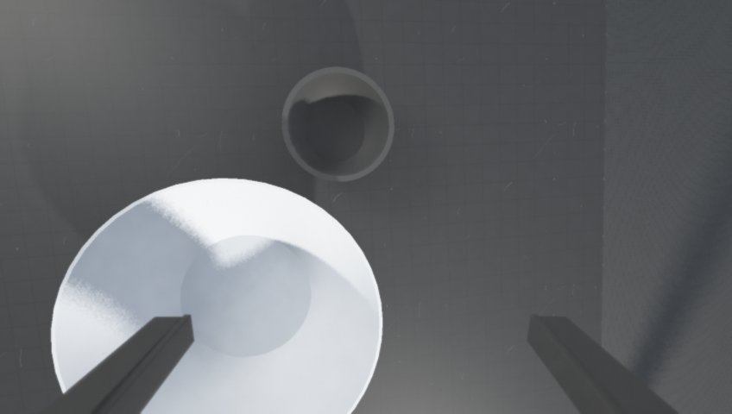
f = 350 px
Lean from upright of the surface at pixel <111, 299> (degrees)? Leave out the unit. 32
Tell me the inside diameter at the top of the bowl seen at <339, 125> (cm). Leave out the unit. 7.9
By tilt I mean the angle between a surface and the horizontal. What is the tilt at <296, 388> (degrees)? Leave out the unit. 57
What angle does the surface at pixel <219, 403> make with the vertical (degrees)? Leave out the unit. 33
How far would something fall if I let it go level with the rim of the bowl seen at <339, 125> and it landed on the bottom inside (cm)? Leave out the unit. 4.0
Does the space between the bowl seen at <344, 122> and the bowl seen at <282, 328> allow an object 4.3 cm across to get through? No.
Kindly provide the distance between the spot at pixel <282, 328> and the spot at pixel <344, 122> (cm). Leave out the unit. 19.5
